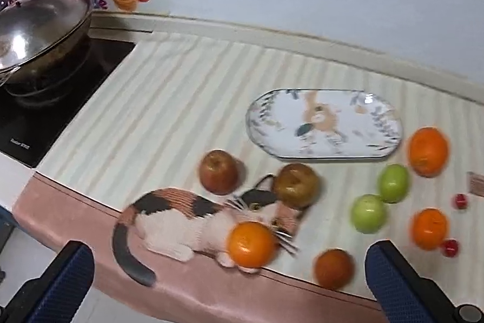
Now find how far the small brown card near (482, 185) is from the brownish apple near (218, 167).
48.5 centimetres

Now find how far the floral plate near (293, 124) is from the orange near (428, 146).
24.2 centimetres

Seen from the camera, which is farther off, the brownish apple near (218, 167) or the floral plate?
the floral plate

Quick check: the brownish apple near (218, 167) wider than 13 centimetres? Return a boolean.
false

Depth of the orange near (428, 146) from the viewer?
46.6 centimetres

